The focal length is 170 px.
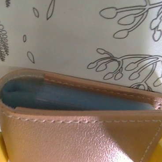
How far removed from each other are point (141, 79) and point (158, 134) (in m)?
0.023

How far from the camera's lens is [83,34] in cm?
6.8

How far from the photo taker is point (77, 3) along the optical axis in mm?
61

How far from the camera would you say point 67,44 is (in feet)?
0.233

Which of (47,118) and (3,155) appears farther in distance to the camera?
(3,155)

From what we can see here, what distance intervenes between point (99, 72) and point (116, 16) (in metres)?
0.025

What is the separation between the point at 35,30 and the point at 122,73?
0.041 m

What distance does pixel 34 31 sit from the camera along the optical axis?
0.226ft

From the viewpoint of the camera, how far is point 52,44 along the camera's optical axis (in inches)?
2.81

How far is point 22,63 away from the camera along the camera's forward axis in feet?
0.259

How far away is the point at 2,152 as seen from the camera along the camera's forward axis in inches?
3.26

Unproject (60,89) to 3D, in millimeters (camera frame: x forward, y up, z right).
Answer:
(78, -4, -9)

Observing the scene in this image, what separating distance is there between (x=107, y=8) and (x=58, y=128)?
47 millimetres

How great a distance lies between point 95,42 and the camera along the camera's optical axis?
0.228ft

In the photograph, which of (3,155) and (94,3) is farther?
(3,155)

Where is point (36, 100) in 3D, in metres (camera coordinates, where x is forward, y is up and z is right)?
(0.073, -0.008, -0.019)

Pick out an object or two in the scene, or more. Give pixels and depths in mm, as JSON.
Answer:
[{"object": "card holder", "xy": [84, 140], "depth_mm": 68}]
